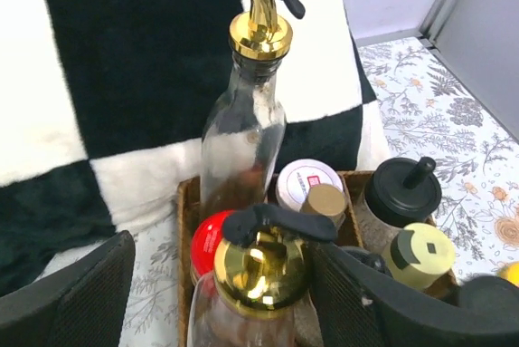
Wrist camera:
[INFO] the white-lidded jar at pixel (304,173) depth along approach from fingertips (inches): 6.4
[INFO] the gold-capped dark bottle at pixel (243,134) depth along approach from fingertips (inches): 4.5
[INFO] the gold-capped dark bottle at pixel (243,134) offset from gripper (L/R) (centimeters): right by 1.3
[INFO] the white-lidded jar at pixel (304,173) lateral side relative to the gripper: right
